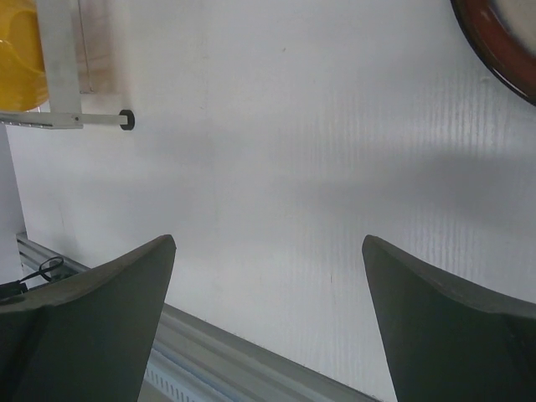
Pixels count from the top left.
> How far must you still advance to be level with the yellow bowl at <23, 79>?
Looks like 20.4 cm.
> Need the left-right offset of the red-lined black plate at <487, 21> wrt the fingertips.
About 10.6 cm to the right, I think.
> The red-lined black plate at <487, 21> — how far ahead of the fingertips along the approach axis?
Approximately 8.5 cm.
